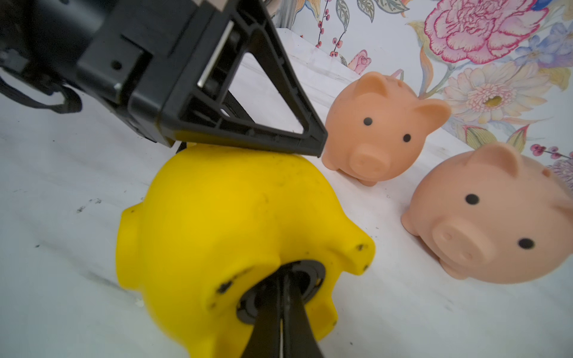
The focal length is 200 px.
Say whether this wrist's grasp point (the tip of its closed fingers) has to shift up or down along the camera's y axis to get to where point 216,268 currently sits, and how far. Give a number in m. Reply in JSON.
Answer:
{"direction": "up", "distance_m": 0.020}

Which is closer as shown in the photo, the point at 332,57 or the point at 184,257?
the point at 184,257

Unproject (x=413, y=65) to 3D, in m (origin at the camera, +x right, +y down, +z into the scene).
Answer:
(0.295, -0.217, 0.441)

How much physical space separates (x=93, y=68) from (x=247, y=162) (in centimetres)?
5.8

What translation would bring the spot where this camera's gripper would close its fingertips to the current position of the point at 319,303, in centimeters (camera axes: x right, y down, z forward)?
(2.0, 1.4, 1.1)

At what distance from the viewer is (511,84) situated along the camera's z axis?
0.355 metres

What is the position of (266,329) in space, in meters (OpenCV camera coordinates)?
(-0.004, 0.046, 0.063)

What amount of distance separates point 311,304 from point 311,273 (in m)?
0.022

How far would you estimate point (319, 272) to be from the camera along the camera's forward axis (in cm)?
9.6

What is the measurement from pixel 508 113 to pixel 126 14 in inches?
22.24

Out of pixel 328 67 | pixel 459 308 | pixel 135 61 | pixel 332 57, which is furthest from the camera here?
pixel 332 57

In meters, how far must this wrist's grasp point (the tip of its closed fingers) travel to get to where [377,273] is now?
0.127

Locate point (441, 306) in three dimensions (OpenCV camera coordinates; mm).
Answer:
(142, 110, 175)

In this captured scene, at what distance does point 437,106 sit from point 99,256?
0.283 meters

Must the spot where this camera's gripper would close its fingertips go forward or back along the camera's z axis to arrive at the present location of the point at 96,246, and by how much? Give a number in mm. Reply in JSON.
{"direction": "forward", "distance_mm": 48}

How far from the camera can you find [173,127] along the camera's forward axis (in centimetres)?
6.8

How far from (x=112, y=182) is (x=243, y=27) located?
175 mm

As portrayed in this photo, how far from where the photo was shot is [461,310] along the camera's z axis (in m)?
0.178

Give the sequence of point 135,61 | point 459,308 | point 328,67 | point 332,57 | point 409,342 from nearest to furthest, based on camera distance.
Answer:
point 135,61 → point 409,342 → point 459,308 → point 328,67 → point 332,57

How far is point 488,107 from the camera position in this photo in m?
0.384

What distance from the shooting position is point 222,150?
0.300 ft

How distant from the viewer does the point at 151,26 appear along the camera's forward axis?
0.223ft

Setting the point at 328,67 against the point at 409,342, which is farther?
the point at 328,67

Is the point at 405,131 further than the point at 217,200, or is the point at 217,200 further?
the point at 405,131

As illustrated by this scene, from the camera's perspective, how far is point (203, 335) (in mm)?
77

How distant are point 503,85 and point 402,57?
0.182 metres

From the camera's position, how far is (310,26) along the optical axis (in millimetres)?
585
